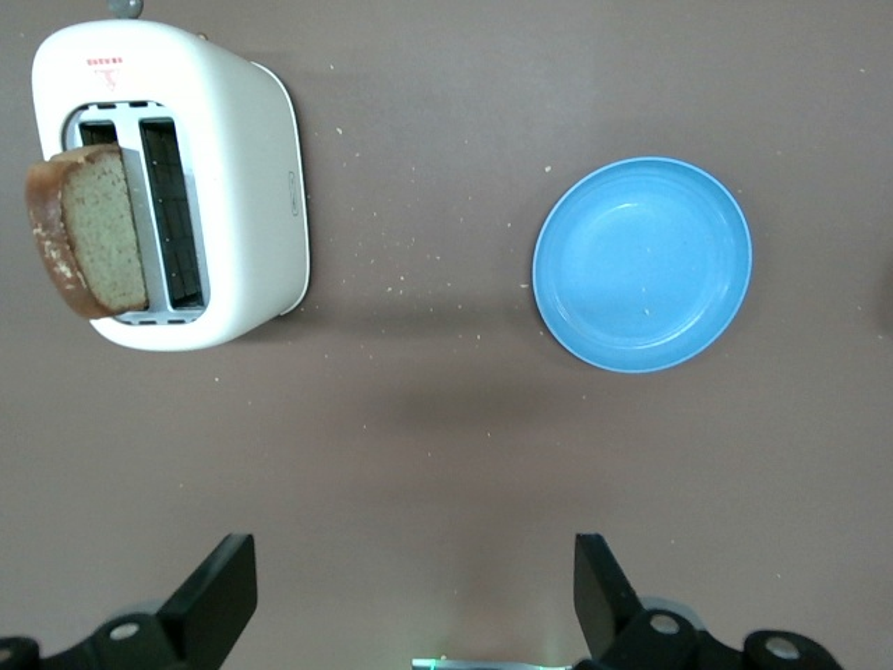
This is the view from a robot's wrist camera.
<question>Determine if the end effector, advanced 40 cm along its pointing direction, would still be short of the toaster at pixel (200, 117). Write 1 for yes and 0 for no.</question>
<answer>0</answer>
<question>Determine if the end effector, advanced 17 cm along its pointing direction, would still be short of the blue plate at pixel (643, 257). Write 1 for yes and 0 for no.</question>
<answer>1</answer>
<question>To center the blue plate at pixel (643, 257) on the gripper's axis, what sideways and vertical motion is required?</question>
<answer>Move the gripper 19.1 cm right and 11.0 cm up.</answer>
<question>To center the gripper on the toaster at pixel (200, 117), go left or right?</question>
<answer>Left.</answer>
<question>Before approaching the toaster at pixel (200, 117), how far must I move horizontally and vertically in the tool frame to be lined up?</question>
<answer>Aligning the claw with the toaster at pixel (200, 117) in the gripper frame takes 15.5 cm left and 19.1 cm up.</answer>
